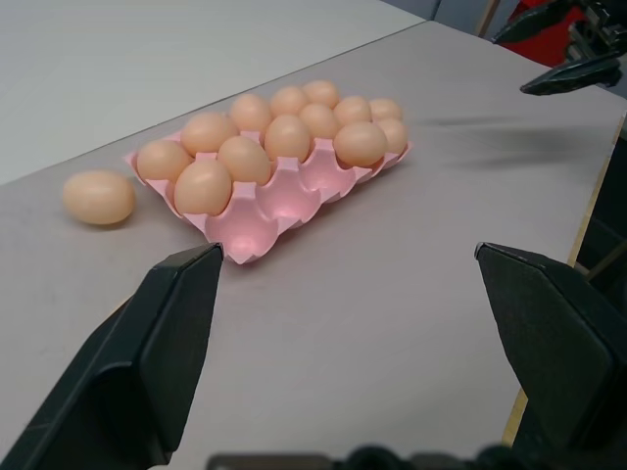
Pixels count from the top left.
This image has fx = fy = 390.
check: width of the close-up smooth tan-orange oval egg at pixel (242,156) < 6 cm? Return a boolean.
True
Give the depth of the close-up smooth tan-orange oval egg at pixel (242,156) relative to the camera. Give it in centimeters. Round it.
Depth: 28 cm.
